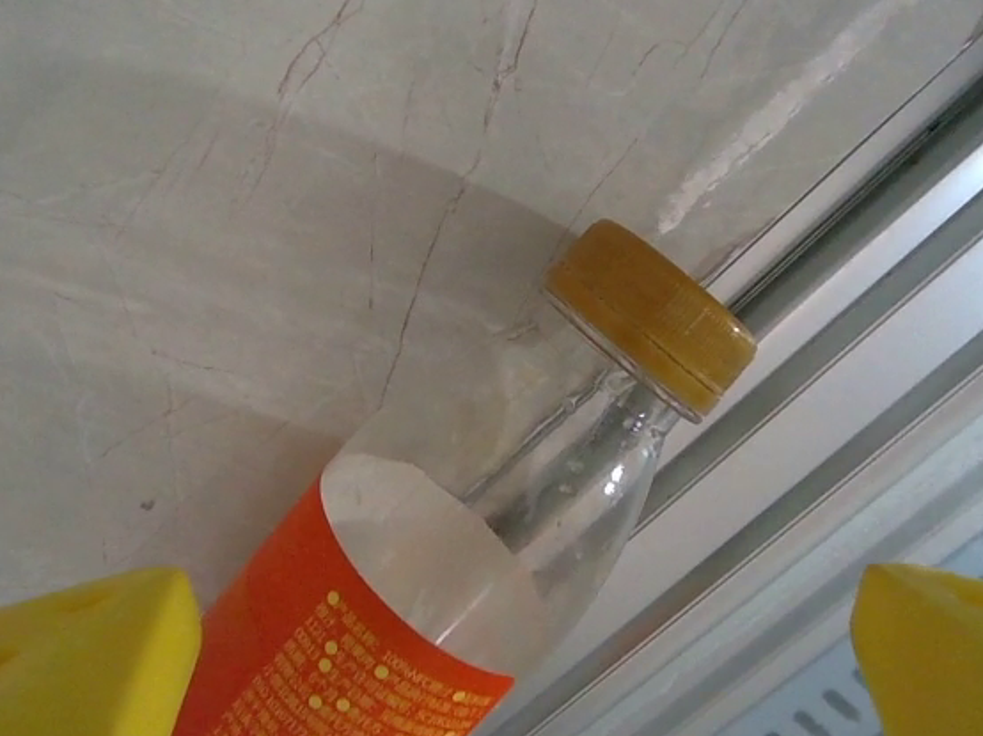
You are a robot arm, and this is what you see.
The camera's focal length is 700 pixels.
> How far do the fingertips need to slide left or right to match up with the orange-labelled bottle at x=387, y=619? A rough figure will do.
Roughly 1 inch left.
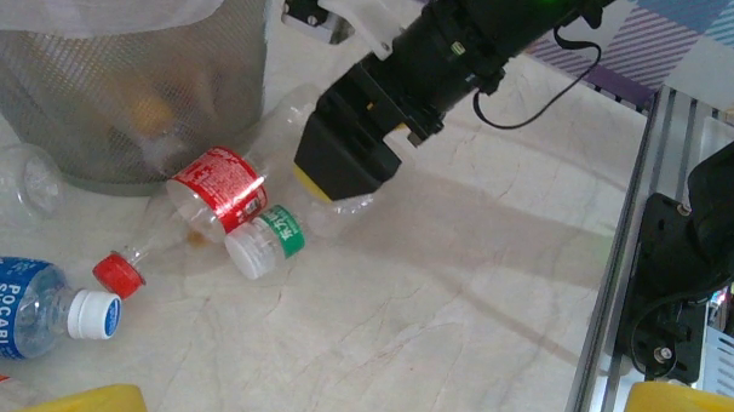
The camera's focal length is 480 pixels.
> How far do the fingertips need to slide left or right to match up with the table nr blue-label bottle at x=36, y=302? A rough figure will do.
Roughly 8 inches left.
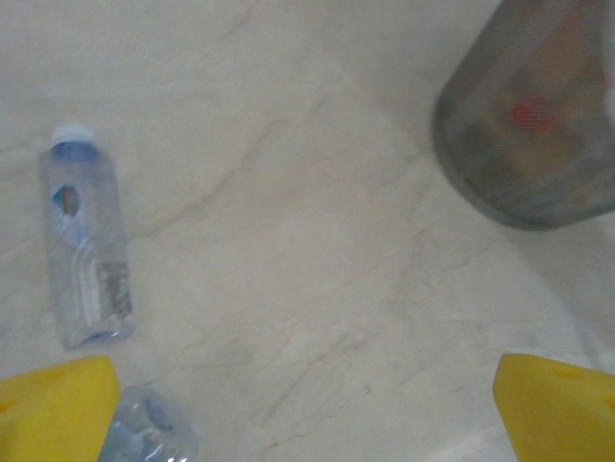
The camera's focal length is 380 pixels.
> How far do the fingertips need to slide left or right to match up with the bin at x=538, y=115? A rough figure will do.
Roughly 8 inches right.
